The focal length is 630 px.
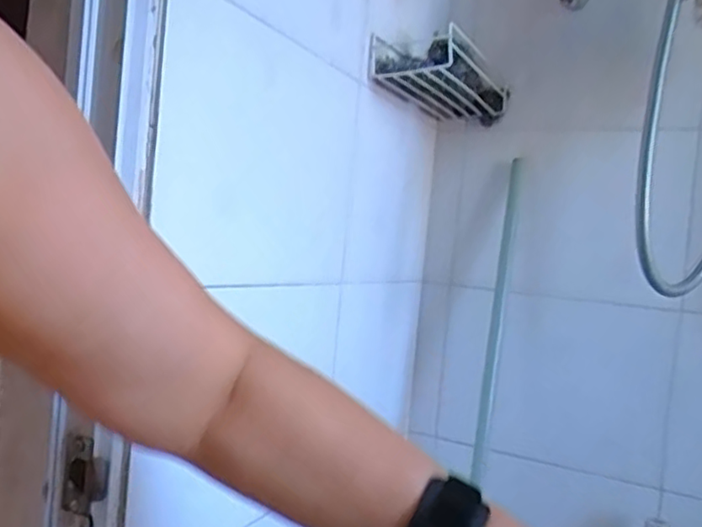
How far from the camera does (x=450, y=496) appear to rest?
35.0 cm

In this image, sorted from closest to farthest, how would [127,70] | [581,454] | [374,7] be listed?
[127,70] < [374,7] < [581,454]

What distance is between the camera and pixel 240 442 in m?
0.347

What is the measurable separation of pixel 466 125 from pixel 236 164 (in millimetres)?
458

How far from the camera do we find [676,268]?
1056mm

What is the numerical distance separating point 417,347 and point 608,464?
1.156 feet

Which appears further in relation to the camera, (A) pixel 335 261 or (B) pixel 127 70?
(A) pixel 335 261

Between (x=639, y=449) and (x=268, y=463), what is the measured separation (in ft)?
2.654

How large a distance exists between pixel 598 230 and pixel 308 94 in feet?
1.480

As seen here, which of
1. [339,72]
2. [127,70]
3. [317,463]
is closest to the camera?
[317,463]

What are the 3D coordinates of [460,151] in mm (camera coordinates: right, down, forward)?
(183, -186, 1043)

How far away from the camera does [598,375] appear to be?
0.970 m

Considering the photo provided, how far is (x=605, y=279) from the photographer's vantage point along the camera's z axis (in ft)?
2.908

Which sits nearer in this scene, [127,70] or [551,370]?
[127,70]

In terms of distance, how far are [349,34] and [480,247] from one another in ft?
1.313

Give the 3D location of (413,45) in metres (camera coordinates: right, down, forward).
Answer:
(0.089, -0.310, 0.891)

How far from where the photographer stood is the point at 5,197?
22.1cm

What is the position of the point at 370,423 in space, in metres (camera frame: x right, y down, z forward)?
(0.012, 0.093, 0.367)

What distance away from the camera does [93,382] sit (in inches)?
11.52

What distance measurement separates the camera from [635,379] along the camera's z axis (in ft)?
3.013

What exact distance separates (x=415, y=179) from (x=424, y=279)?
0.658ft

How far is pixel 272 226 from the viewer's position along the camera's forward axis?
74.4 cm

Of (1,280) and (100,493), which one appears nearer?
(1,280)
